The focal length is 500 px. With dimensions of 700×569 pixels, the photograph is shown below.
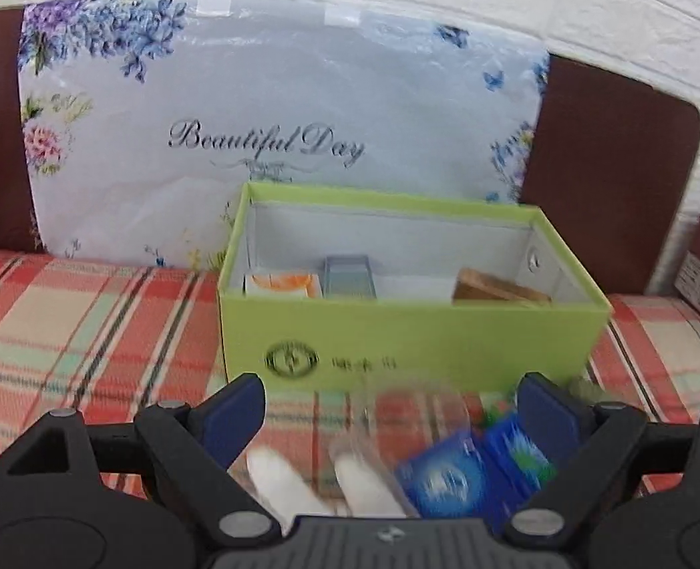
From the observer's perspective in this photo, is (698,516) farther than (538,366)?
No

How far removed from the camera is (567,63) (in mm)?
385

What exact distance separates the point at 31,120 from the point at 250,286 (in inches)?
10.49

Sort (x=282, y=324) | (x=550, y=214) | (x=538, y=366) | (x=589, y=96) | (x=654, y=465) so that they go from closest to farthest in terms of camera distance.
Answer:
(x=654, y=465)
(x=282, y=324)
(x=538, y=366)
(x=589, y=96)
(x=550, y=214)

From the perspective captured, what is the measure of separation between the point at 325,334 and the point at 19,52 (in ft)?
1.233

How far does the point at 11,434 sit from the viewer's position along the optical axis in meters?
0.272

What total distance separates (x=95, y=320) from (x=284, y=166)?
21.3 centimetres

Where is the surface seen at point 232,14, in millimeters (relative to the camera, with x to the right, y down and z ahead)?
(-100, -216, 351)

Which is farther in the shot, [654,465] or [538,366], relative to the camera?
[538,366]

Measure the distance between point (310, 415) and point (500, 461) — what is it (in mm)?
135

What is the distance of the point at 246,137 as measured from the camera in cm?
40.9

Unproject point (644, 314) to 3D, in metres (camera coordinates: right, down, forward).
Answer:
(0.319, 0.036, 0.472)

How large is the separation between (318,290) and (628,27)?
39.5 cm

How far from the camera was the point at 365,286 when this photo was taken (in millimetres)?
443

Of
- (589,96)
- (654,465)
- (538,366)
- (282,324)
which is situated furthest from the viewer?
(589,96)

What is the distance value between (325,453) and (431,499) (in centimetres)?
7.8

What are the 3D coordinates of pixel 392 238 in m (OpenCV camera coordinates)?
(0.039, -0.043, 0.456)

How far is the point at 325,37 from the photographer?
36.7cm

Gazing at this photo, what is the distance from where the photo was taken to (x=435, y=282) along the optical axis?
1.565 feet

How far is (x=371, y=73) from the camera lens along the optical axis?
38.5cm

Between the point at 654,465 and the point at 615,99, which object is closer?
the point at 654,465

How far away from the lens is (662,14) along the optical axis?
0.372 metres

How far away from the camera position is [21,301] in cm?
38.1
